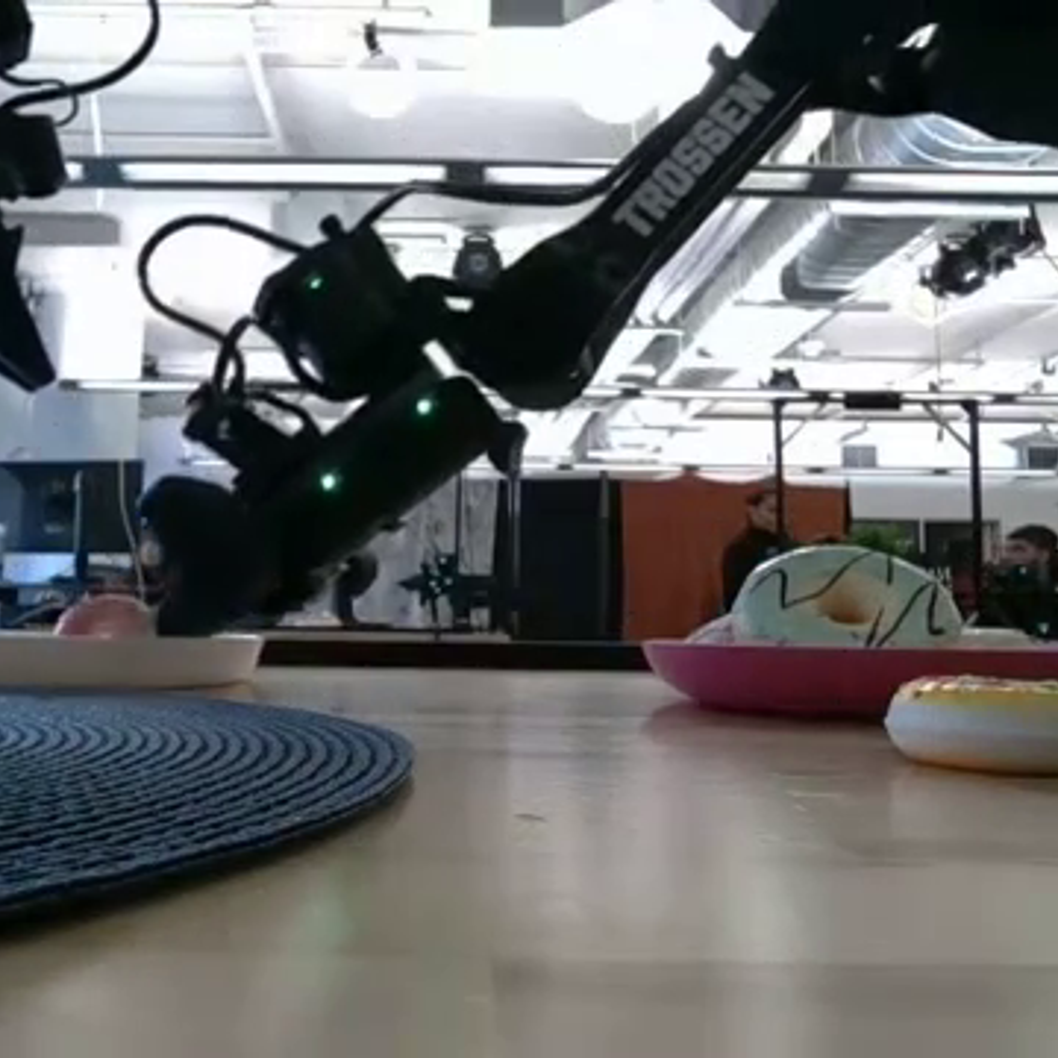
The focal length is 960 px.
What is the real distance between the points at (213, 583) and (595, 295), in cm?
21.3
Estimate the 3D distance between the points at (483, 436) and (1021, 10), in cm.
28.4
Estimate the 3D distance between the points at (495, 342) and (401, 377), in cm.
5.3
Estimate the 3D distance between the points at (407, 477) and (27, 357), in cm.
21.2
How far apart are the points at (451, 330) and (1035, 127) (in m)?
0.285
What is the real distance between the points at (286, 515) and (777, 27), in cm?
31.9
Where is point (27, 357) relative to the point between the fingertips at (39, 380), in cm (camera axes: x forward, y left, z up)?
-2.5, -0.4, 0.8
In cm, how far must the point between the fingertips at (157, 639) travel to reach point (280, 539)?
10.1
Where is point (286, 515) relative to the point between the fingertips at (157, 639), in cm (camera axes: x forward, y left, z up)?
-4.7, -7.5, 6.5
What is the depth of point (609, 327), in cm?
45.7
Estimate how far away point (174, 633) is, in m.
0.498
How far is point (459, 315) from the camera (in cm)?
43.4
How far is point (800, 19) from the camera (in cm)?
43.4
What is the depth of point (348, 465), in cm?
45.8
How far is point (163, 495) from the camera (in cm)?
41.1
